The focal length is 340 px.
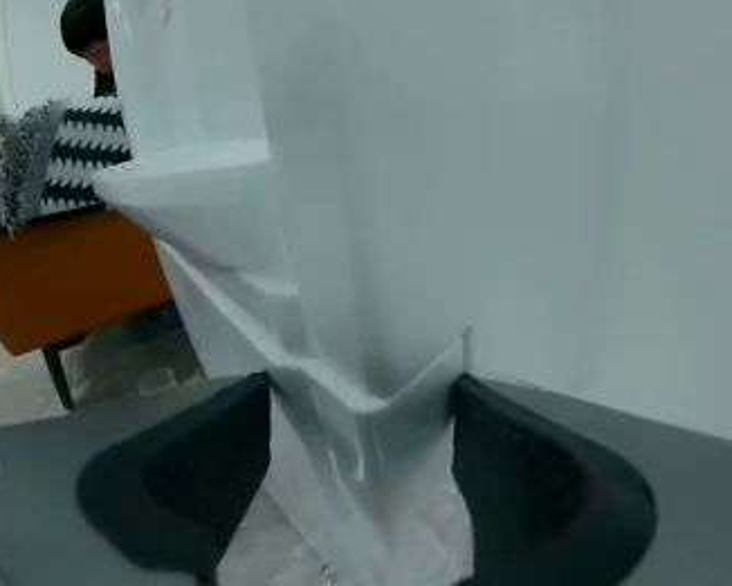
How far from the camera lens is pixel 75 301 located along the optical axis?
52.8cm

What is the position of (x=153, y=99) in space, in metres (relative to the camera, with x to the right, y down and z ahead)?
(-0.168, -0.143, 0.209)

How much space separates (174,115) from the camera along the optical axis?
203 mm

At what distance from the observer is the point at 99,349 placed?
27.83 inches

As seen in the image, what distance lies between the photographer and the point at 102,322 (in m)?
0.58

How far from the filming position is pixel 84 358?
68.4 cm

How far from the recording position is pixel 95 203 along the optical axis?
0.46m

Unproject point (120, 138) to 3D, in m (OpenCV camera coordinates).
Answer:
(-0.418, -0.240, 0.454)

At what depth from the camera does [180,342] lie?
0.71 meters

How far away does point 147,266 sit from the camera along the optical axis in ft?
1.96

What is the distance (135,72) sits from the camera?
0.659 ft

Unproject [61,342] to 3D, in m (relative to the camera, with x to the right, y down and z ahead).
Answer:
(-0.585, 0.126, 0.542)
